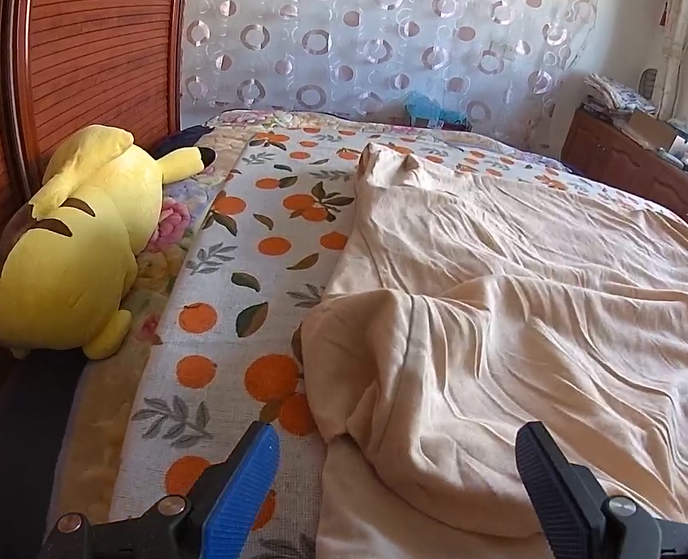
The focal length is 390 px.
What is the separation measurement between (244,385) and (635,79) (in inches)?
109.12

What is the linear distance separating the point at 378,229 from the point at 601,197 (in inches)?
15.11

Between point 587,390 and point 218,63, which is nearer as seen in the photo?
point 587,390

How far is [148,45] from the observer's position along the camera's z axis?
0.81m

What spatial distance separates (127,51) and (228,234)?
85.2 centimetres

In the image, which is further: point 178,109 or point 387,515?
point 178,109

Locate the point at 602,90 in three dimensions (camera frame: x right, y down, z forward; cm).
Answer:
(136.6, -112.4, 163.2)

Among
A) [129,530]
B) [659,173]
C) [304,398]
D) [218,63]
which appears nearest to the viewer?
[129,530]

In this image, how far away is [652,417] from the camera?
13.3 centimetres

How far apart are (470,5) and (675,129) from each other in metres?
1.26

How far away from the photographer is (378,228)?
0.22m

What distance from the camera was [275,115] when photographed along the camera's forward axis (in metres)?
1.29

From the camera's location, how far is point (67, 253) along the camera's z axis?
0.37 metres

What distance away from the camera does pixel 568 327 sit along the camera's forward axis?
18.9cm

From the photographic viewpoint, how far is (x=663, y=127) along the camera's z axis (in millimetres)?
1344

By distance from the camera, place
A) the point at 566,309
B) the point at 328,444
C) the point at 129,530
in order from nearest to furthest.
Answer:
the point at 129,530 < the point at 328,444 < the point at 566,309

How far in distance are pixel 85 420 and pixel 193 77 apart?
1.98 m

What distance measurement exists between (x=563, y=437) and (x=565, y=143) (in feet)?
8.12

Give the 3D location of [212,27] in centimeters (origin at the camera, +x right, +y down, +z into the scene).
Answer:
(-72.3, -132.4, 164.5)

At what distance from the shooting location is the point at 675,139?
4.189 feet

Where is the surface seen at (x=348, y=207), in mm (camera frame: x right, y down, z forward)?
(3, -54, 290)

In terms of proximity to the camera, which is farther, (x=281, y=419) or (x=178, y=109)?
(x=178, y=109)

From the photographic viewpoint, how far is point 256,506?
8.8 cm
